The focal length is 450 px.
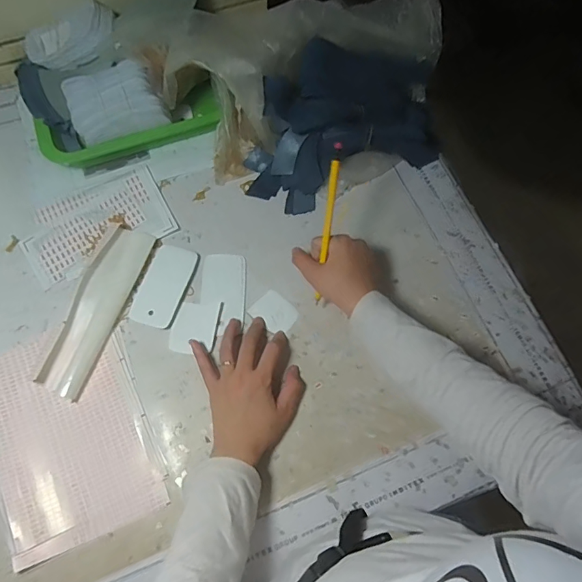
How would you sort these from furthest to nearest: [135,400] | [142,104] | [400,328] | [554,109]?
1. [554,109]
2. [142,104]
3. [135,400]
4. [400,328]

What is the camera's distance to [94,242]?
561 mm

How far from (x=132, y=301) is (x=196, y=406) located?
0.483ft

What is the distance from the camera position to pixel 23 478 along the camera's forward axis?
454 mm

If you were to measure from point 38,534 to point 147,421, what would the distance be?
13.9cm

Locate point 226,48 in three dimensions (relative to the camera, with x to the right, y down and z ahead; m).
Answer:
(-0.072, -0.273, 0.506)

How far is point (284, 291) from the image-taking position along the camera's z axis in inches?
21.59

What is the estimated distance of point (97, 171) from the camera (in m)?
0.604

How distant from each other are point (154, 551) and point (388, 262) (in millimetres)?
407

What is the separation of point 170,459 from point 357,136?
447mm

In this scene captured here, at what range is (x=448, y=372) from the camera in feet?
1.330

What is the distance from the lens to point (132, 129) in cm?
55.2

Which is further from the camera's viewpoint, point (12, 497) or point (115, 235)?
point (115, 235)

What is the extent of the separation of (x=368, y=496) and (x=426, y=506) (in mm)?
59

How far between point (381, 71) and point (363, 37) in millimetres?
49

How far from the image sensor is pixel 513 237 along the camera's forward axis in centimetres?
171.3

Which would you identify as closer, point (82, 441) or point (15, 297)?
point (82, 441)

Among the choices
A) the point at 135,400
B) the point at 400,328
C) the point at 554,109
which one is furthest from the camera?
the point at 554,109

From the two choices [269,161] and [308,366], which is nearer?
[308,366]

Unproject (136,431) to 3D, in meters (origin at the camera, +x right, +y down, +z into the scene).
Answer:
(-0.166, 0.151, 0.483)

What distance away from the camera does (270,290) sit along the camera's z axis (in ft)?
1.798

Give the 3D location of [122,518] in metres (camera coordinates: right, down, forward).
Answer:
(-0.168, 0.227, 0.449)

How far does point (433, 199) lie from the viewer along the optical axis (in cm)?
59.4
